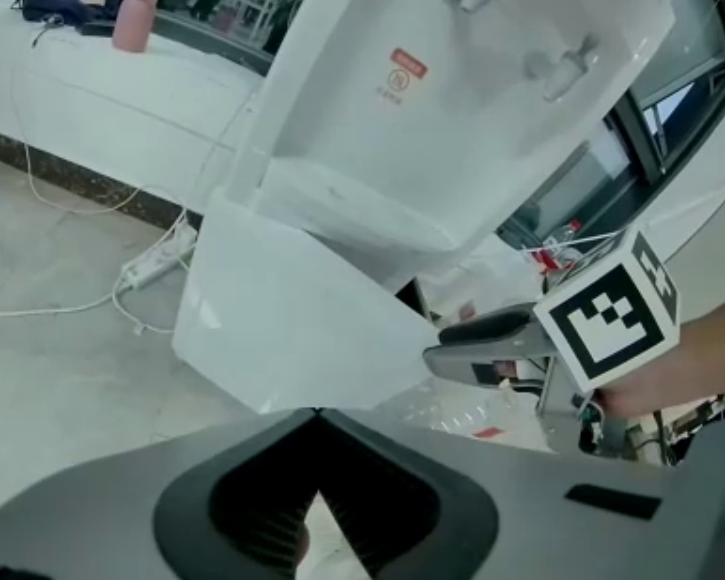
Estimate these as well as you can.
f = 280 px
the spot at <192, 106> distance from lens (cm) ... 42.2
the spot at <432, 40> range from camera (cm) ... 18.5
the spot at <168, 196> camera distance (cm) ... 54.2
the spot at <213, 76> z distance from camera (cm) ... 44.7
